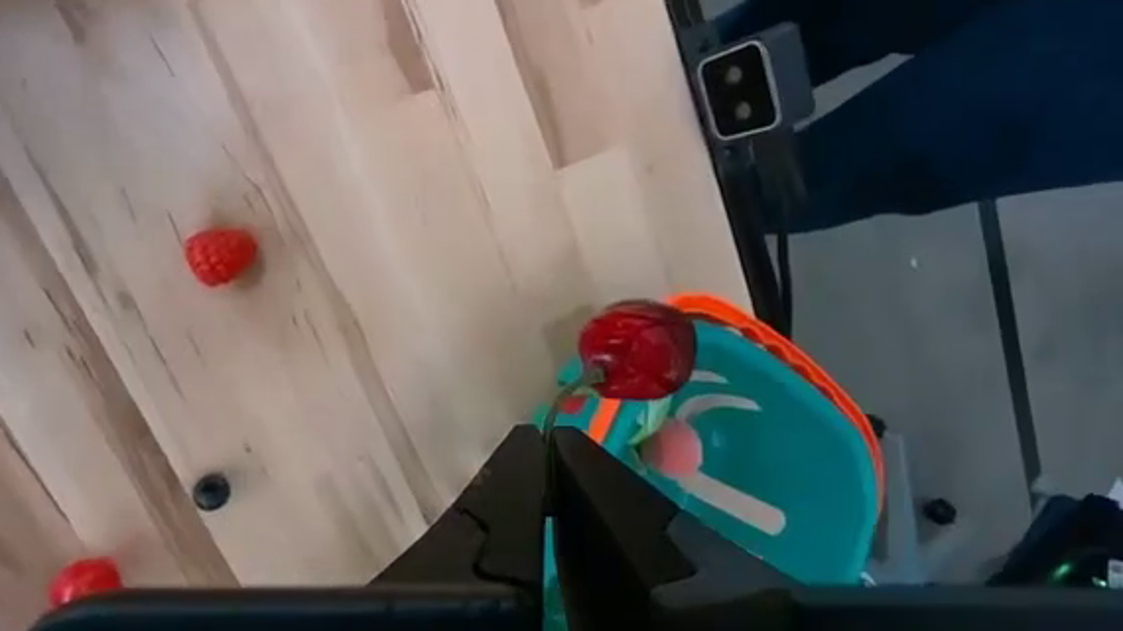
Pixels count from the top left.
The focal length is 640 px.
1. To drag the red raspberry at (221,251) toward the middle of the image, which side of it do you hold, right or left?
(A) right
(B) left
(A)
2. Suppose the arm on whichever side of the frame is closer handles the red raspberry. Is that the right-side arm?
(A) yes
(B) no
(B)
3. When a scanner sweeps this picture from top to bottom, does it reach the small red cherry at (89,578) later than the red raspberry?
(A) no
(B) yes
(B)
